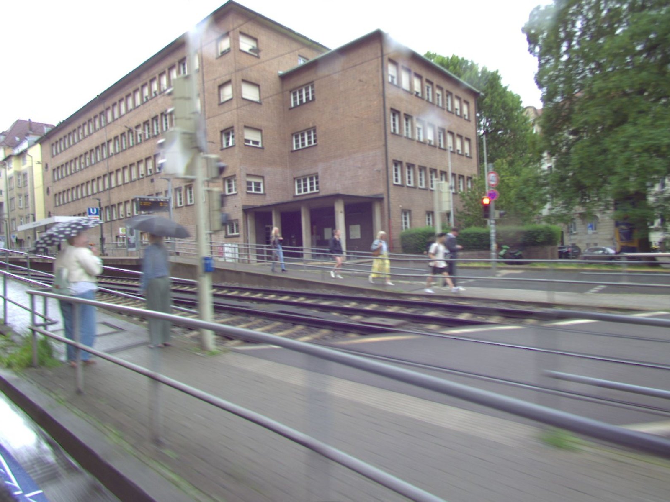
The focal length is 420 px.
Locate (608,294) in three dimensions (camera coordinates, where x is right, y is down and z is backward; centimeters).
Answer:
(657, 101, -1011)

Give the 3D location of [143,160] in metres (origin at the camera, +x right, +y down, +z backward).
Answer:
(-18.02, -8.29, -39.10)

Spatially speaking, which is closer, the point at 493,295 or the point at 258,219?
the point at 493,295

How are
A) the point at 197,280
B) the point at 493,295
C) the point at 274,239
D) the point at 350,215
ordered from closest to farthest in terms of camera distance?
the point at 197,280
the point at 493,295
the point at 274,239
the point at 350,215

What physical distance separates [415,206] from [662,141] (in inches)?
648

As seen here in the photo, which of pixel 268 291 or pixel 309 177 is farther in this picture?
pixel 309 177

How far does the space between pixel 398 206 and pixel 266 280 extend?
51.2 ft

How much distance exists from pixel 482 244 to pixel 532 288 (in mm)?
13224

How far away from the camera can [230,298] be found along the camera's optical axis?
1243 cm

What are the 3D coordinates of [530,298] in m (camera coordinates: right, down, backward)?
(4.48, 1.06, -9.61)

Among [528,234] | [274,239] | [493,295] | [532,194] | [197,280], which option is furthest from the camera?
[528,234]

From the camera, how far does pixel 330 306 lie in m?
11.1

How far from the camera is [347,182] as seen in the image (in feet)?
95.4

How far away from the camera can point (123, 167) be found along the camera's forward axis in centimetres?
4209

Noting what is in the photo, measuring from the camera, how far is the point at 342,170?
1157 inches

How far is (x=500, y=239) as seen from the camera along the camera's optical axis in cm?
2551

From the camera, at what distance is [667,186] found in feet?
52.7

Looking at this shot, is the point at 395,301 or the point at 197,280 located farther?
the point at 395,301

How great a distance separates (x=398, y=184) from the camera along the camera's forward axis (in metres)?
29.2

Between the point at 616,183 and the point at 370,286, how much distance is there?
1247 cm

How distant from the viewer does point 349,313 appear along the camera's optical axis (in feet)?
30.9

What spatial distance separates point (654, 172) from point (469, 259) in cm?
964

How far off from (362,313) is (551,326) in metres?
3.69
